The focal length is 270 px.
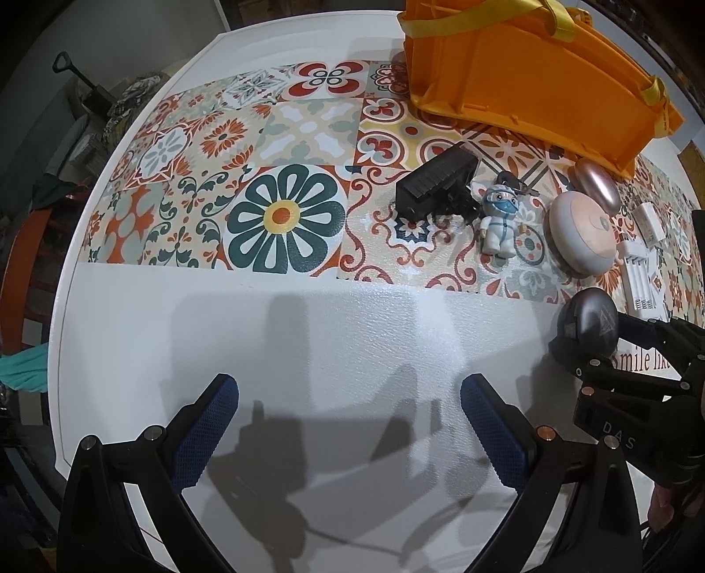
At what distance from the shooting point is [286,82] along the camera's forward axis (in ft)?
0.769

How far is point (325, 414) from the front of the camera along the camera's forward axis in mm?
153

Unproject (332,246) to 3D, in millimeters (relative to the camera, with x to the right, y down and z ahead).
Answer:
(-12, -35, 177)

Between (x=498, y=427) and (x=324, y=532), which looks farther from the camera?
(x=324, y=532)

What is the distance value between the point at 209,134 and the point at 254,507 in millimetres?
343

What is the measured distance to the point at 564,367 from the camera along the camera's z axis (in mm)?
144

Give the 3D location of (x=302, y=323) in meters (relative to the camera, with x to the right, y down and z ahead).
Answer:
(-0.029, 0.015, 0.166)

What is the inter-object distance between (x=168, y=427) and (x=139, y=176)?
1.000 ft

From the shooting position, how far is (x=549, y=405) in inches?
5.50

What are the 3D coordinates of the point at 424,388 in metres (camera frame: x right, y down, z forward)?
(0.045, 0.053, 0.152)

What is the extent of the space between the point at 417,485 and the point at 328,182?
0.219 m

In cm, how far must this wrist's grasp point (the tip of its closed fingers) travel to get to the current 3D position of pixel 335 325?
4.0

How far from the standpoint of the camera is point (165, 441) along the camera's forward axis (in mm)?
61

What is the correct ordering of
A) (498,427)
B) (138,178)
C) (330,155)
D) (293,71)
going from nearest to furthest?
(498,427) < (330,155) < (138,178) < (293,71)

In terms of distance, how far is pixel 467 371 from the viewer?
152 mm

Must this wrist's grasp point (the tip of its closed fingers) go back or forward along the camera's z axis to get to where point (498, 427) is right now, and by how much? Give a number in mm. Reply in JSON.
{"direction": "back", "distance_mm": 56}

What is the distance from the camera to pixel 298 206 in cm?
18.6

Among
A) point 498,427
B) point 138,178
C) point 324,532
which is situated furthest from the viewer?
point 138,178

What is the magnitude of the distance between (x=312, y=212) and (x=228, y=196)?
76mm

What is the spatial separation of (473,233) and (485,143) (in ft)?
0.333

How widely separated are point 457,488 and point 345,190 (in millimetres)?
221

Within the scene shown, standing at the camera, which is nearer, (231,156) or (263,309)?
(263,309)

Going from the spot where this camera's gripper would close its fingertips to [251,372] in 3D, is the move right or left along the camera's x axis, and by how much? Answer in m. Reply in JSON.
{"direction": "left", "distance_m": 0.063}

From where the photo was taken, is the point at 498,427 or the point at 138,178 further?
the point at 138,178

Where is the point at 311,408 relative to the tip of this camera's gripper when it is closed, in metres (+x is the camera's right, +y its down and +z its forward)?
(-0.023, 0.031, 0.024)

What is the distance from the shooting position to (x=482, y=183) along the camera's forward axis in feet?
0.594

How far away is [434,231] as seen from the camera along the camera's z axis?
0.174 metres
